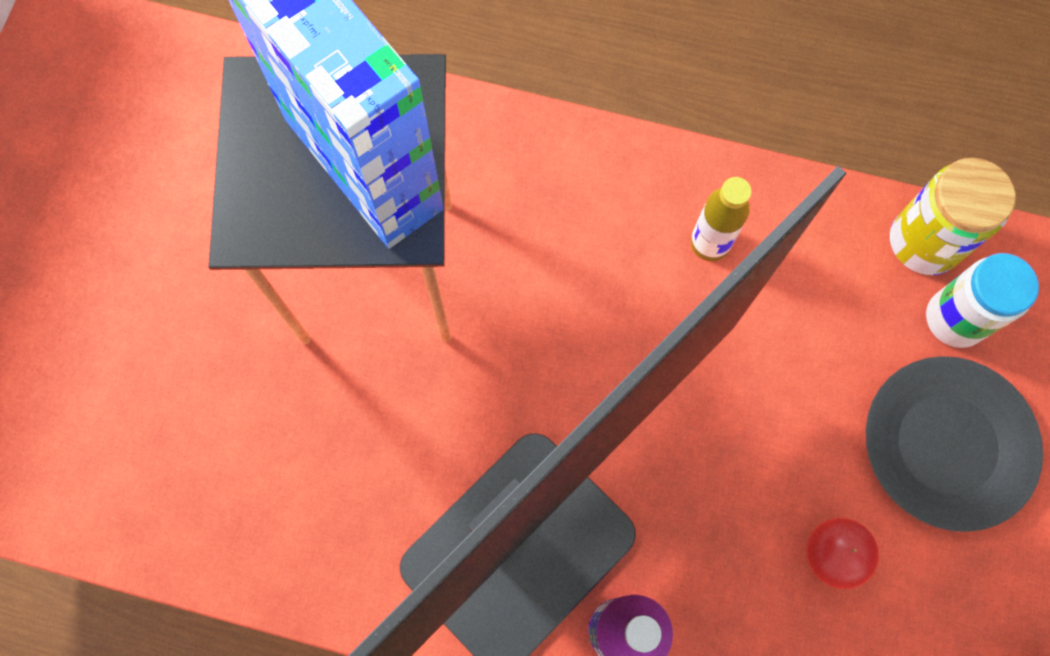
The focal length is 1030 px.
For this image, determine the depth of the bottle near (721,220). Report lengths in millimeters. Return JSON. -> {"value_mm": 1094}
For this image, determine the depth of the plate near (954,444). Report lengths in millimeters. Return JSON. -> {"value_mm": 1141}
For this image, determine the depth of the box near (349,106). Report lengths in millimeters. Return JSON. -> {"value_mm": 668}
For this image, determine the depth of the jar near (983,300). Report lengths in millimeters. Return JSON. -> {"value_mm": 1054}
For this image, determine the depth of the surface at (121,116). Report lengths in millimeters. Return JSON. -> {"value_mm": 1252}
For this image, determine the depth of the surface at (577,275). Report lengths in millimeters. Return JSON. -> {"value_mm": 1198}
